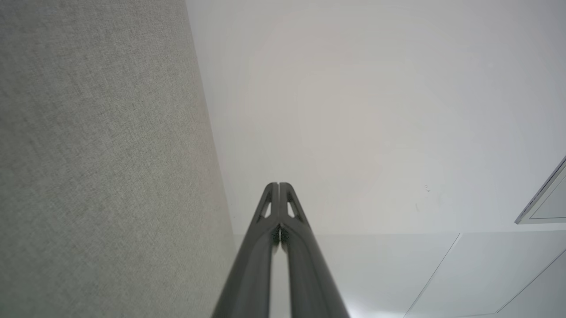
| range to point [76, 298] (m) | 0.14 |
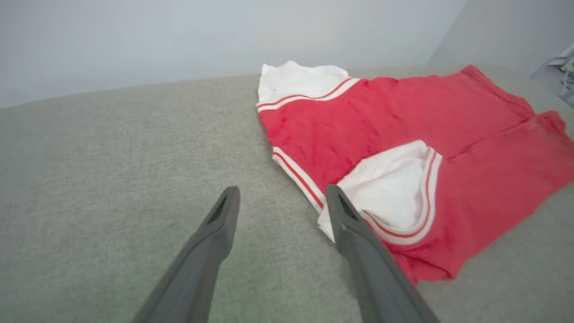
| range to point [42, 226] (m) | 0.19 |
